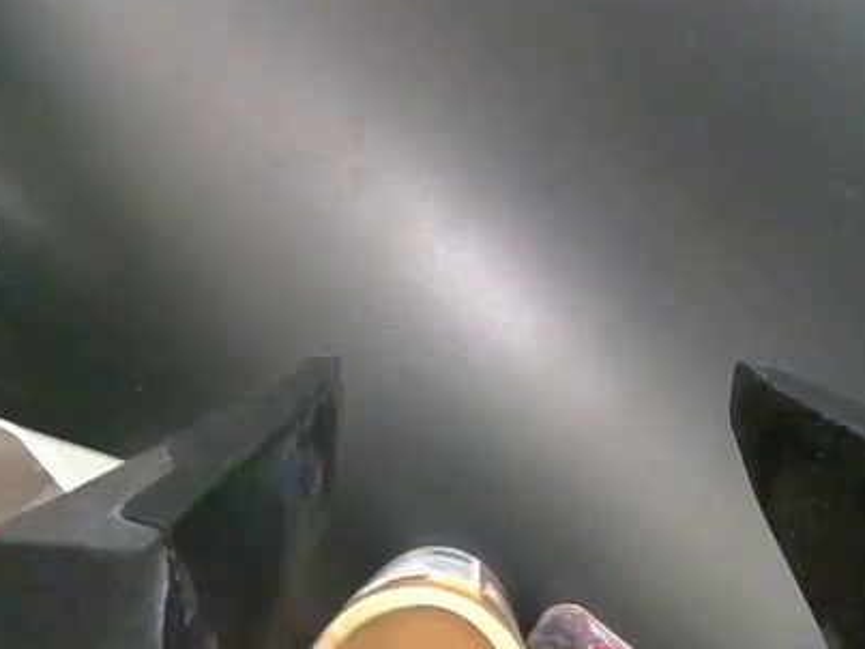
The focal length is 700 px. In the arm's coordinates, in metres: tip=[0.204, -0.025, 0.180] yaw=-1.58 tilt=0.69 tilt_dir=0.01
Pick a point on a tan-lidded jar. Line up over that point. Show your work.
Tan-lidded jar: at (415, 613)
Where the gripper would land: (519, 458)
Gap right in the image ~ -0.030 m
Gap up in the image ~ -0.043 m
Image right, in the arm's axes = (cos(yaw), sin(yaw)) = (cos(-1.58), sin(-1.58)) = (-0.009, -1.000)
Image up, in the arm's axes = (-sin(yaw), cos(yaw)) = (1.000, -0.009)
Move = gap right * image right + gap up * image up = -0.030 * (-0.009, -1.000) + (-0.043) * (1.000, -0.009) = (-0.043, 0.030) m
Goal = tip + move = (0.204, -0.025) + (-0.043, 0.030) = (0.161, 0.005) m
Distance to move = sqrt((-0.043)**2 + 0.030**2) = 0.052 m
Lined up already (within 0.02 m)? 0.052 >= 0.02, so no
